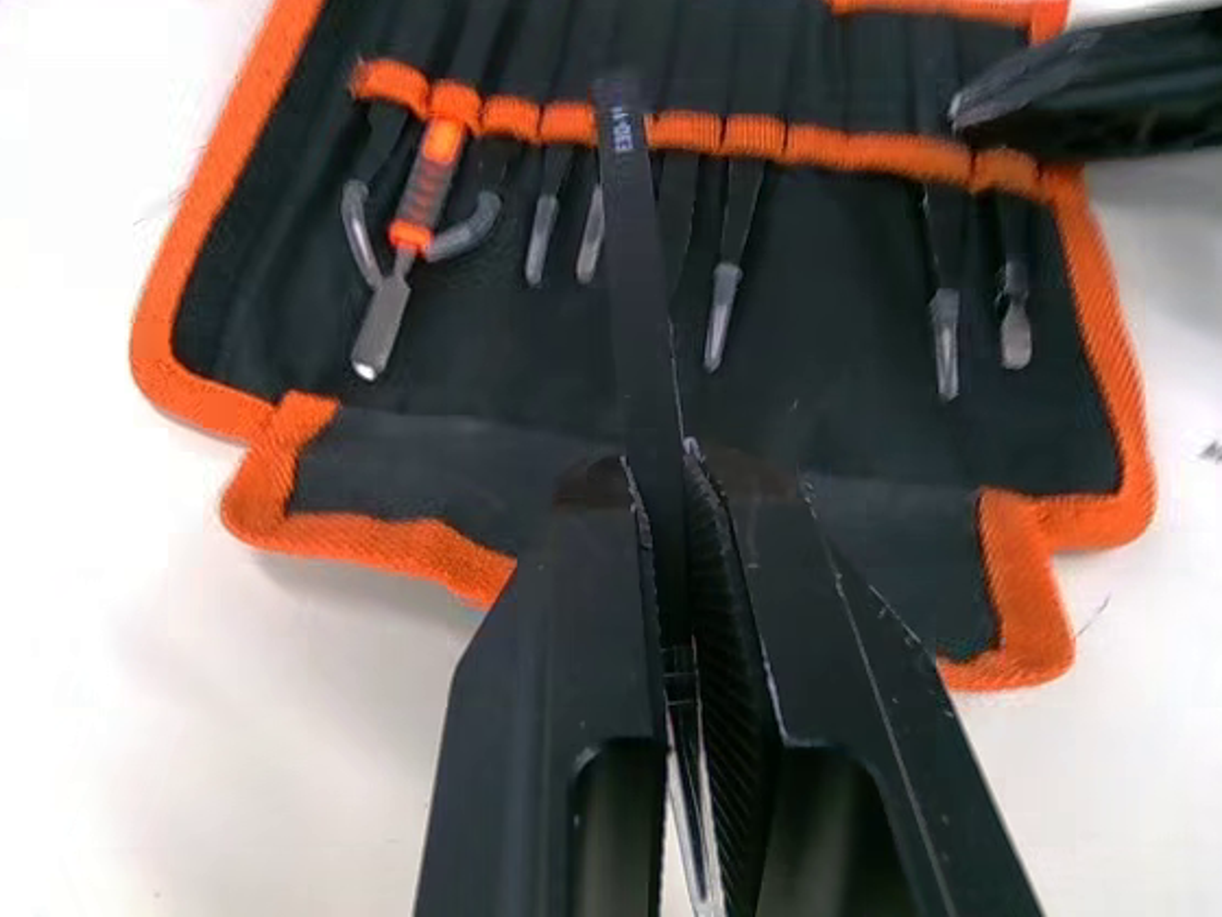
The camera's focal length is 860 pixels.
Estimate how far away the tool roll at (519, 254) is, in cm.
20.1
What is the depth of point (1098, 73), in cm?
18.8
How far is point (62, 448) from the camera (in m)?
0.195
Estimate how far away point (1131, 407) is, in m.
0.187
